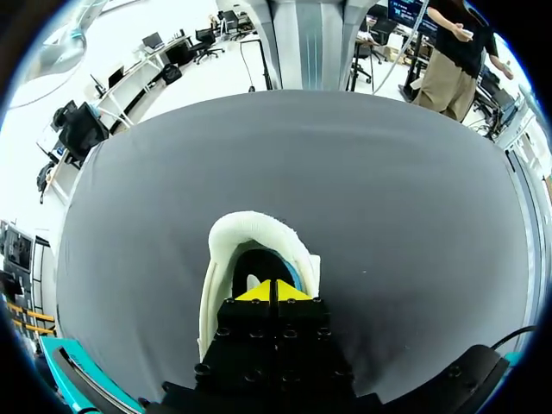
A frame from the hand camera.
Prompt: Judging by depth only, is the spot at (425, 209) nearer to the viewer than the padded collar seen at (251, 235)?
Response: No

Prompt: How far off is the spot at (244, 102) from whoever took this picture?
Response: 318 mm

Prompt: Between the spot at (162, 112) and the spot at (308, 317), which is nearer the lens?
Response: The spot at (308, 317)

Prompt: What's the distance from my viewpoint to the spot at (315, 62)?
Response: 438 mm

